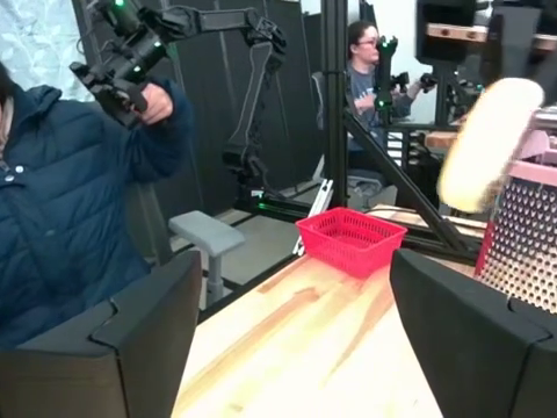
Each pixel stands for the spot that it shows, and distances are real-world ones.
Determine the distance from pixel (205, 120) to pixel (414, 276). 3038 mm
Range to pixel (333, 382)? 395 mm
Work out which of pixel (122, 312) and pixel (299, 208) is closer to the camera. pixel (122, 312)
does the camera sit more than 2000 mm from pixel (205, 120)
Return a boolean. true
